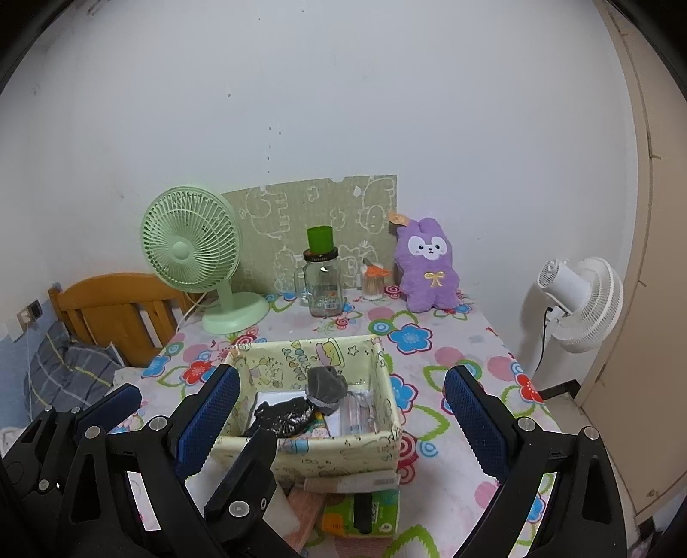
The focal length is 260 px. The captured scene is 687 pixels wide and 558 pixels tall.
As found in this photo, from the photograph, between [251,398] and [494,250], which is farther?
[494,250]

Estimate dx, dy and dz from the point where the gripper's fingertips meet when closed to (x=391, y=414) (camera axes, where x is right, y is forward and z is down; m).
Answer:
(0.045, 0.092, 0.074)

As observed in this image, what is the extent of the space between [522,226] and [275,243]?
0.683 m

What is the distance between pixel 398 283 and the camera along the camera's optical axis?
68.2 centimetres

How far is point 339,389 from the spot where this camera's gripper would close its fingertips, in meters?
0.192

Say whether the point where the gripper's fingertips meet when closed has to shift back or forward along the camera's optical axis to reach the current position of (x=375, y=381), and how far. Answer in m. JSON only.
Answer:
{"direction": "forward", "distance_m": 0.161}

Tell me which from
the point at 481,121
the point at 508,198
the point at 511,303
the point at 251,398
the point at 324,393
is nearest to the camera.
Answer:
the point at 324,393

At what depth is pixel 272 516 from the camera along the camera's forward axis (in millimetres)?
181

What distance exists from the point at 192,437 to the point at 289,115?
0.634 metres

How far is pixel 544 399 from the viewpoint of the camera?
981mm

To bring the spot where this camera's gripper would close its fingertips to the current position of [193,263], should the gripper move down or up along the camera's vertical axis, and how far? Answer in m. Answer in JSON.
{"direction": "up", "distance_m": 0.091}

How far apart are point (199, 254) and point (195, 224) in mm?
55

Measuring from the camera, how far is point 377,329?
20.07 inches

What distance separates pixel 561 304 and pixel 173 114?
3.778 feet

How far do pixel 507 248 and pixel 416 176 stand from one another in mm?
339

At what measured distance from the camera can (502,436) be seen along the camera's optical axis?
0.201ft

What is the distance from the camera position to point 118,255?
631 mm

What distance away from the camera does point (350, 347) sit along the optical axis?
331 millimetres

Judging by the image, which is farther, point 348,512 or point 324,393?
point 324,393

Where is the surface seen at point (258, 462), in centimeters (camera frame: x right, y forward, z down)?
(-3.3, 8.5, 6.7)

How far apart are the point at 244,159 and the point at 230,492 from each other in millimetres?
648

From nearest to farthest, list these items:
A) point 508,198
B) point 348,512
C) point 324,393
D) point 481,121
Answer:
point 348,512 → point 324,393 → point 481,121 → point 508,198

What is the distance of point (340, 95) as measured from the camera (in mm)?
480

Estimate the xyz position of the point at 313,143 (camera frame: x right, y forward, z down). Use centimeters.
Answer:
(-6.5, 53.4, -34.5)

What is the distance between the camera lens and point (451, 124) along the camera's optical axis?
0.502 metres

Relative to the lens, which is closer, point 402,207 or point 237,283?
point 402,207

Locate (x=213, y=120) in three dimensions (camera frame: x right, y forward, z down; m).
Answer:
(-0.315, 0.490, -0.426)
